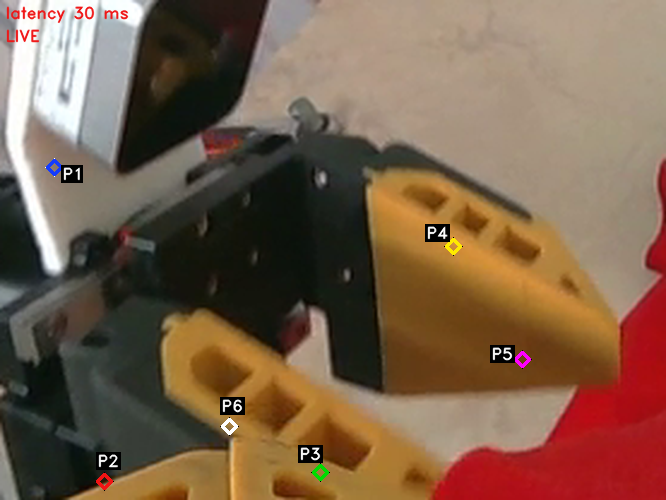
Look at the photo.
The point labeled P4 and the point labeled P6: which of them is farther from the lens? The point labeled P4.
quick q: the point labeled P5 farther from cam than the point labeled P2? Yes.
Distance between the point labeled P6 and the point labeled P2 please 4 centimetres.
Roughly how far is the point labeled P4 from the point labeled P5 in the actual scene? 3 centimetres.
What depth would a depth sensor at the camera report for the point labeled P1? 19 centimetres.
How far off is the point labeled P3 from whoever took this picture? 9 centimetres.
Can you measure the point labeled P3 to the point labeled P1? 13 centimetres.
